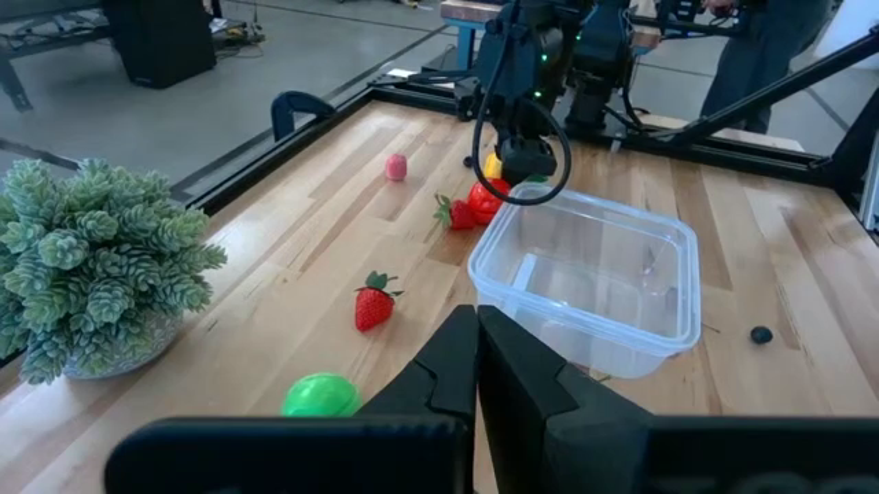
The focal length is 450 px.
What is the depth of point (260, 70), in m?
3.496
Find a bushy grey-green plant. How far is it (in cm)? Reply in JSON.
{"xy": [105, 255], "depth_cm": 25.6}
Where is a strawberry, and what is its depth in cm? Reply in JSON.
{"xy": [374, 308], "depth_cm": 36.5}
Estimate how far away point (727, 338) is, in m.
0.389
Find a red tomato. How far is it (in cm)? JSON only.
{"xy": [481, 206], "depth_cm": 48.5}
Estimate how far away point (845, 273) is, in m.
0.473
